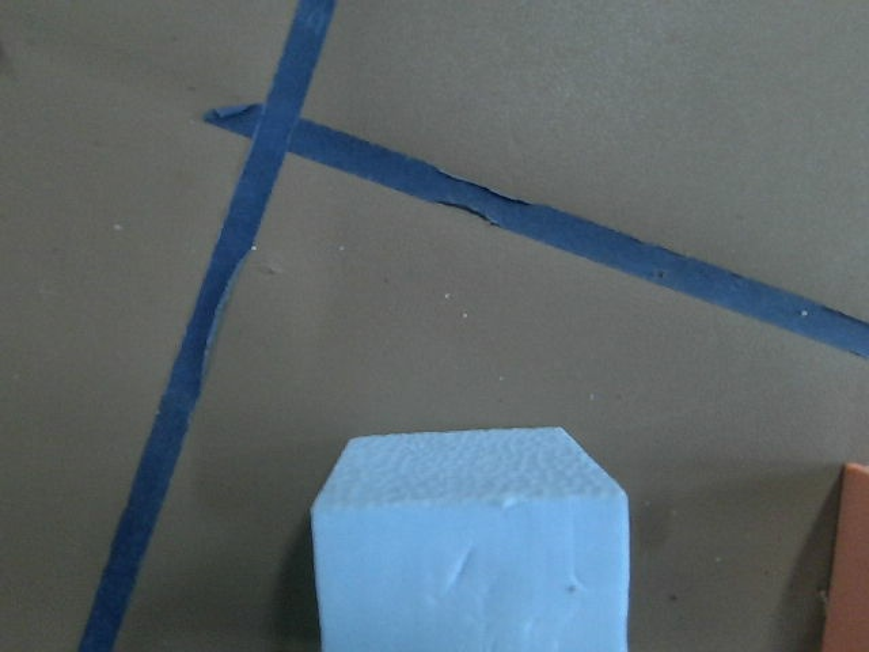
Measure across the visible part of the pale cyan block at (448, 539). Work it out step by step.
Physical span ≈ 5.8 cm
Edge pixels: (314, 539), (627, 539)
Span in pixels = 627 - 314 = 313 px
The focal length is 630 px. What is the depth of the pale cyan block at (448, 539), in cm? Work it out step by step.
Depth = focal length · physical span / span in pixels = 630 · 5.8 / 313 = 11.7 cm
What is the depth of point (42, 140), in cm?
16.6
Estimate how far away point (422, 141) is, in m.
0.17
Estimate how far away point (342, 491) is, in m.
0.12
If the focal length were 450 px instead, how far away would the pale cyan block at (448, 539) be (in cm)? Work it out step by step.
Depth = focal length · physical span / span in pixels = 450 · 5.8 / 313 = 8.3 cm
